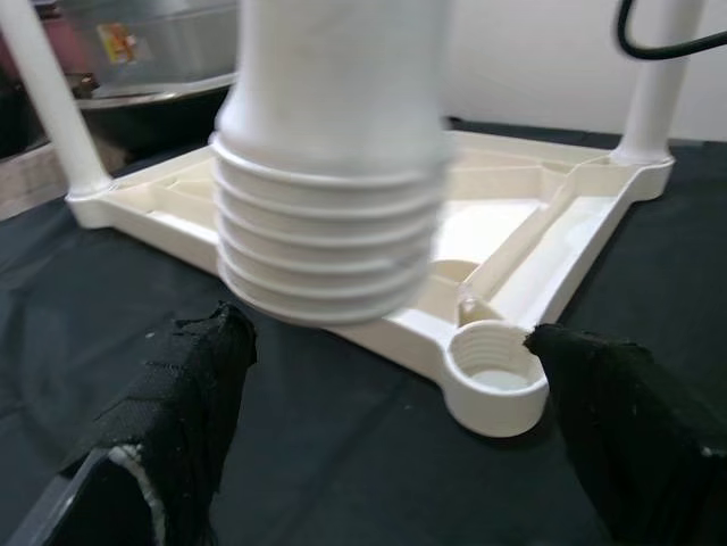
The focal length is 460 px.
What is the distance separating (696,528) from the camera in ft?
0.197

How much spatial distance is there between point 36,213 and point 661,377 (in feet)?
2.148

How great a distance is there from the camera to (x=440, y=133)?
10.9cm

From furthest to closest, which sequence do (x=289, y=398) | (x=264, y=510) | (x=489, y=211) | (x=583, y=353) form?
1. (x=489, y=211)
2. (x=289, y=398)
3. (x=264, y=510)
4. (x=583, y=353)

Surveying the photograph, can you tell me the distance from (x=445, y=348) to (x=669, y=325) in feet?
0.489

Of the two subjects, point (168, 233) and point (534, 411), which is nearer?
point (534, 411)

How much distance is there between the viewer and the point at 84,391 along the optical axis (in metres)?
0.289

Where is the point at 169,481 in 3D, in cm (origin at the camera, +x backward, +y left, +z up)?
(-6.3, 2.7, -2.8)

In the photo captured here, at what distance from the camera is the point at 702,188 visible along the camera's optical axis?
416mm

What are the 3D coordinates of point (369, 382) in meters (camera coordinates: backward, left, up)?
(-0.266, -0.003, -0.062)

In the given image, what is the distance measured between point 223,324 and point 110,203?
0.455m

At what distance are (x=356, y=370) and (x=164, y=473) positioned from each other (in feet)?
0.711

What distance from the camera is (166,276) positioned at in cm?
39.3

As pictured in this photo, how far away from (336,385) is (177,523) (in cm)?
20.5

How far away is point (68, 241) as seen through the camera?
474mm

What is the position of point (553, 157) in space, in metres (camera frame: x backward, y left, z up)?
(-0.457, -0.187, 0.116)

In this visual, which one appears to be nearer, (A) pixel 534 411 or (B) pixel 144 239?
(A) pixel 534 411

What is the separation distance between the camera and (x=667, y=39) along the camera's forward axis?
0.390 m

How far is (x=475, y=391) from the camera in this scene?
8.40 inches

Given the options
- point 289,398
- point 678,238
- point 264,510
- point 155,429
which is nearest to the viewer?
point 155,429

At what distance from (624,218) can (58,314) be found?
0.463 metres

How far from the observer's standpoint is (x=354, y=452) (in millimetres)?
230
